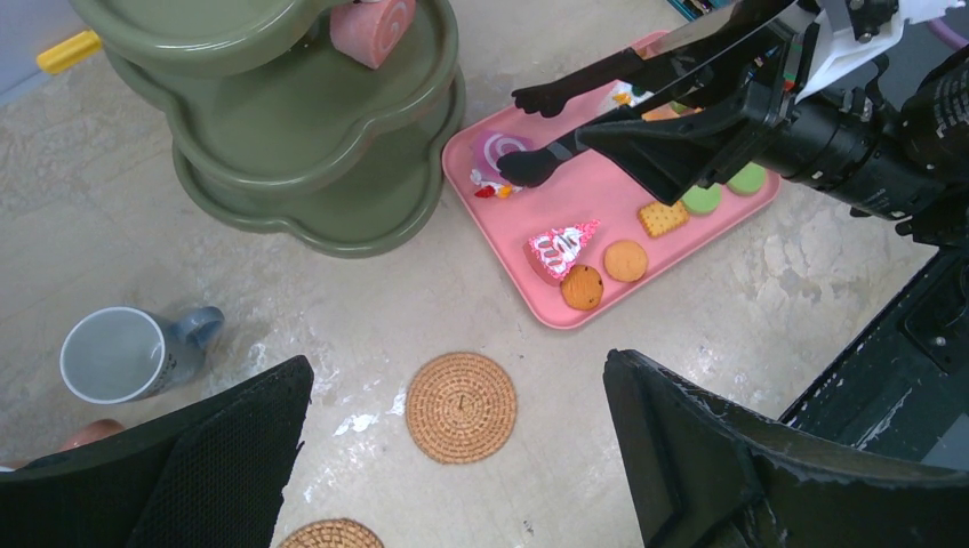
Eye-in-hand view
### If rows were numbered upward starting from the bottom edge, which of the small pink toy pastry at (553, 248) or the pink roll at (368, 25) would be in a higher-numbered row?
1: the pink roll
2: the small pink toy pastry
1

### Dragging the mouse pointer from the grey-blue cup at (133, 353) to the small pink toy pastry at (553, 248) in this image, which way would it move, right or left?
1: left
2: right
2

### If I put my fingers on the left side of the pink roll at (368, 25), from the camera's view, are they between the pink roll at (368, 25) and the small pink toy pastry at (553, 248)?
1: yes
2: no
2

